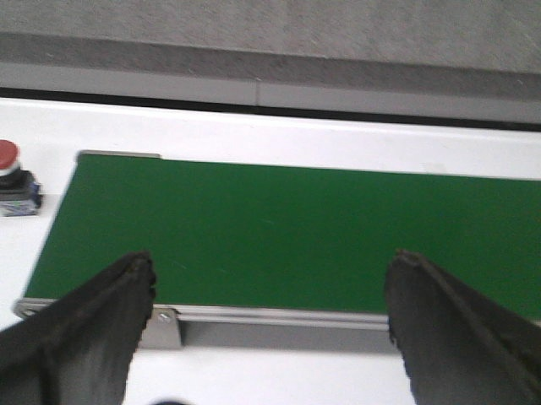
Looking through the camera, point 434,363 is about 4 in away.
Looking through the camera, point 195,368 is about 13 in away.
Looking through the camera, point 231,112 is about 22 in away.
